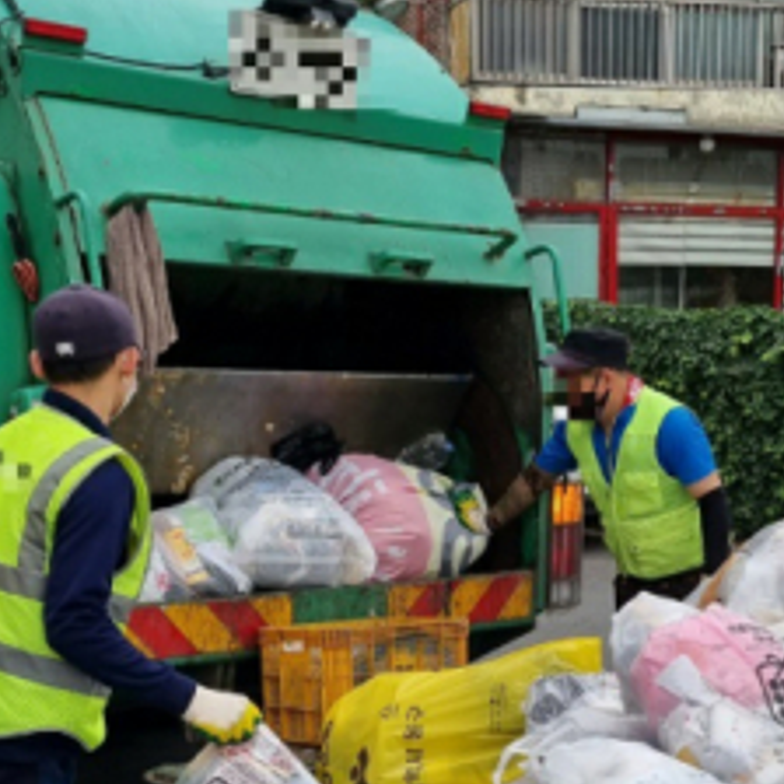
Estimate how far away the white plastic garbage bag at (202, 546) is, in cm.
435.2
